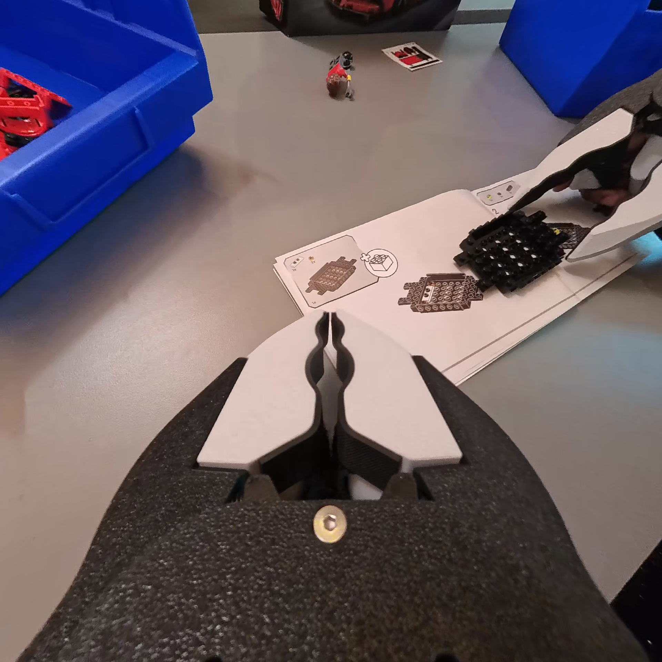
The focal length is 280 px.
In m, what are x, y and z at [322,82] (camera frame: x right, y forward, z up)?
(-0.009, 0.299, 0.268)

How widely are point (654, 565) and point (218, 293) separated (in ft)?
0.91

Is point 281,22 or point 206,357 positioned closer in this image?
point 206,357

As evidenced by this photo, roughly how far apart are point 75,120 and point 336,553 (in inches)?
8.31

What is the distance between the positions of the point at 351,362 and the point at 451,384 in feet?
0.10

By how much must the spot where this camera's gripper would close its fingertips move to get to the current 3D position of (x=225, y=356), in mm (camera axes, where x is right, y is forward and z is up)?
(-59, 12, -23)

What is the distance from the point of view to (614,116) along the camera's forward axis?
0.21 metres

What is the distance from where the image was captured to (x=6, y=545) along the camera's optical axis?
0.363 feet

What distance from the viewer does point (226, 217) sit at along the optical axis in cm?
20.0

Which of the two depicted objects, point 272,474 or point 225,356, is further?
point 225,356

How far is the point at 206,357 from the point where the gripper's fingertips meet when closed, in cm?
7.4

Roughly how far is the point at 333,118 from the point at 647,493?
1.204 ft

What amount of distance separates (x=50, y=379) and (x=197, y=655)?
0.526 ft

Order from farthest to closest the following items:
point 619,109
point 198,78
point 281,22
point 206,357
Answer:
point 281,22
point 619,109
point 198,78
point 206,357

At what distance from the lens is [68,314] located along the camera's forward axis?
0.504 feet

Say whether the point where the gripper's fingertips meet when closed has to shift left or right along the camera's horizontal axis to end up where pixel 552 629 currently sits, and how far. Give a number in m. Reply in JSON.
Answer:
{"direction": "right", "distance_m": 0.031}

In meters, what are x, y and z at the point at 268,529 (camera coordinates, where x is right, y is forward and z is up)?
(-0.011, 0.049, -0.035)

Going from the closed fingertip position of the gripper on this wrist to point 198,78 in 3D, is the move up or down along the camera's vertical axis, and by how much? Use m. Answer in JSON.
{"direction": "up", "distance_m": 0.152}

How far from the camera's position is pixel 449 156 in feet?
0.89

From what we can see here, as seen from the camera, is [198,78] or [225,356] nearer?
[225,356]

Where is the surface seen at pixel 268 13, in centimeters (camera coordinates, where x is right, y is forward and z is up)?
(-7.5, 33.5, 38.3)

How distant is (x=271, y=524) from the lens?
0.163 ft

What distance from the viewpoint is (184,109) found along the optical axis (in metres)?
0.18

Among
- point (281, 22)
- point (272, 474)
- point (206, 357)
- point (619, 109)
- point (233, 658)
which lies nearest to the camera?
point (233, 658)

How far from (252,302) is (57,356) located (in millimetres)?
102

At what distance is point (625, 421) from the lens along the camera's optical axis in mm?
173

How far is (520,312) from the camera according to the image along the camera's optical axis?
195 mm
